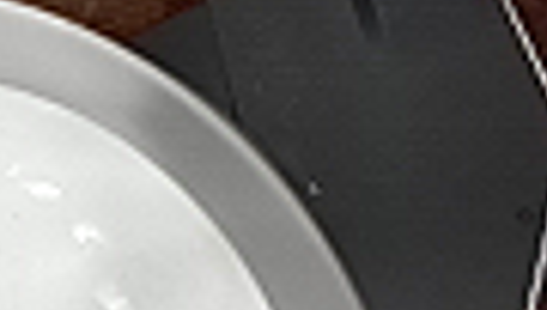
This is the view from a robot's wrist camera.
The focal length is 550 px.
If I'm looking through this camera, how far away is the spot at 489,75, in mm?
That's 409 millimetres.
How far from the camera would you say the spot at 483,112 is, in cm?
Roughly 40.7 centimetres from the viewpoint.
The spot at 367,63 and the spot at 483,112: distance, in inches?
Best guess: 3.7 inches.
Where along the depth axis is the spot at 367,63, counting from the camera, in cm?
About 44.4 centimetres from the camera.
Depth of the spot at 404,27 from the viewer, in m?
I'd say 0.438 metres.
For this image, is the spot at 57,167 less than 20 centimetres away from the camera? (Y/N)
Y
